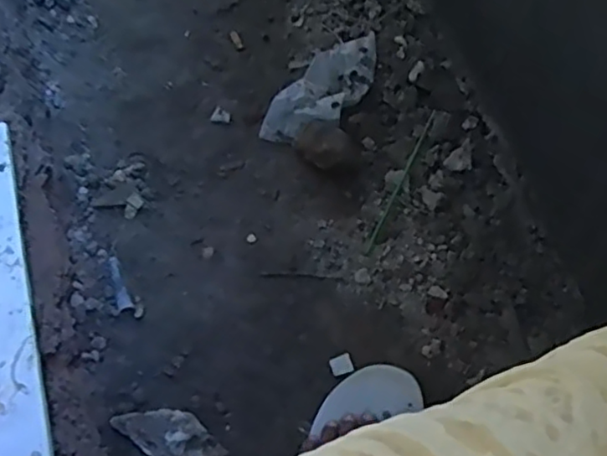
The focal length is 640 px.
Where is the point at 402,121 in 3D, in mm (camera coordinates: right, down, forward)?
(137, -148, 880)

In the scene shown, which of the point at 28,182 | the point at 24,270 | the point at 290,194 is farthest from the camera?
the point at 290,194

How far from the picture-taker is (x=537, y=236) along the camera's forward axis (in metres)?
0.749

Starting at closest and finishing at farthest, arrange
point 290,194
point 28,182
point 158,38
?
point 28,182 < point 290,194 < point 158,38

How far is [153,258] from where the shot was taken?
2.728ft

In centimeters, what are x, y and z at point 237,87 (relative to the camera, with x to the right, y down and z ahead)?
(-9.3, -20.1, 93.5)

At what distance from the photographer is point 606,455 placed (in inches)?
9.58

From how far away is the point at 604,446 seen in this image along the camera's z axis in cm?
24.3

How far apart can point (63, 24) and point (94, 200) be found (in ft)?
1.012

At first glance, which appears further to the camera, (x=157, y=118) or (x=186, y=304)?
(x=157, y=118)

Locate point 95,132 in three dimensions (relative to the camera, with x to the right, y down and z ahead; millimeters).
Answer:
(-282, -131, 921)

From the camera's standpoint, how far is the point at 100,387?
0.760m

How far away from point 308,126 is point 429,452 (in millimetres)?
679

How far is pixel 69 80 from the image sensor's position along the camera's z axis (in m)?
0.955

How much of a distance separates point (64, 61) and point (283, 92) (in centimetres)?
33.9

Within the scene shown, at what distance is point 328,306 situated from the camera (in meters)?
0.780

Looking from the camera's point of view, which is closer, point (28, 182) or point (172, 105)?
point (28, 182)

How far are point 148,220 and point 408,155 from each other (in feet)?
1.143

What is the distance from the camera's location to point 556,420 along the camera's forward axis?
9.48 inches

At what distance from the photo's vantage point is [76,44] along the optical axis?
997mm

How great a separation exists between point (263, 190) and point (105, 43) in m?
0.350

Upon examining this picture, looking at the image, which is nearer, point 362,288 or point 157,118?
point 362,288

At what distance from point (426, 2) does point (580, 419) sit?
0.790 m
